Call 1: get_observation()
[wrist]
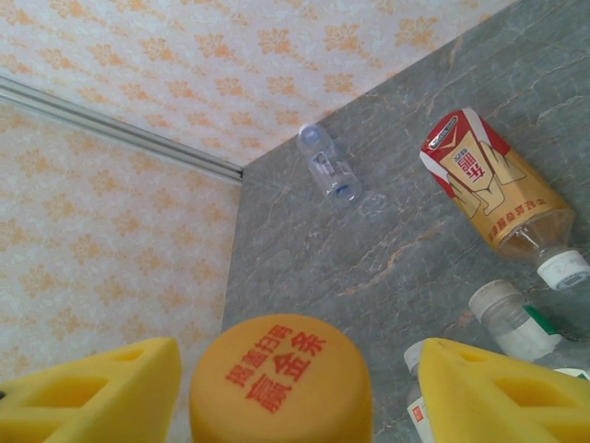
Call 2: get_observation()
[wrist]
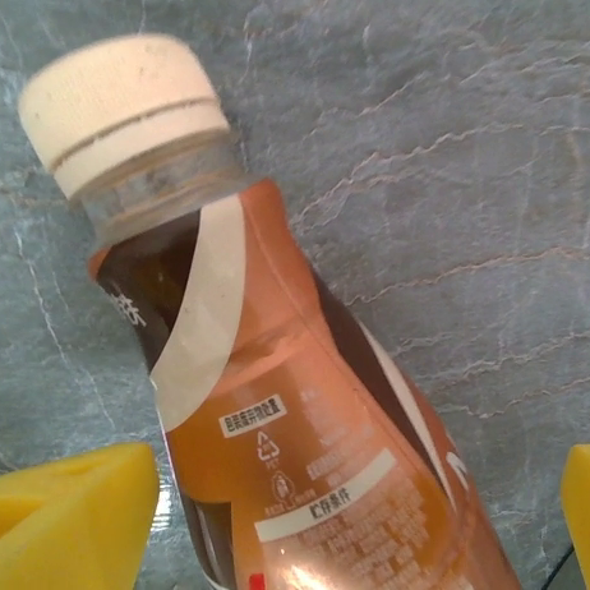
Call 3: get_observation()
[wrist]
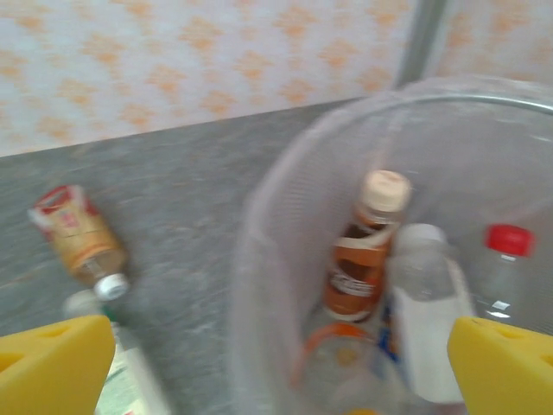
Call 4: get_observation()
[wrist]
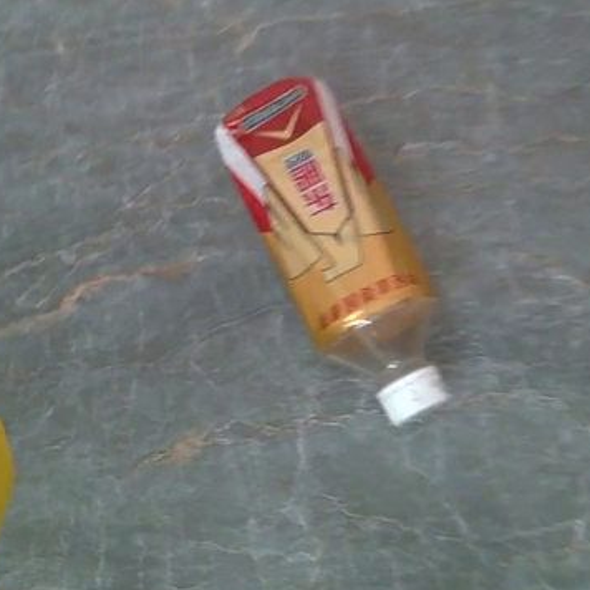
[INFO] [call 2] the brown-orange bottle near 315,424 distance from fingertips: 1.7 cm.
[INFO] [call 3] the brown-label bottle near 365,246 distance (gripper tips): 19.8 cm.
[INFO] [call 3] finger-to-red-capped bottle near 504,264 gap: 25.7 cm.
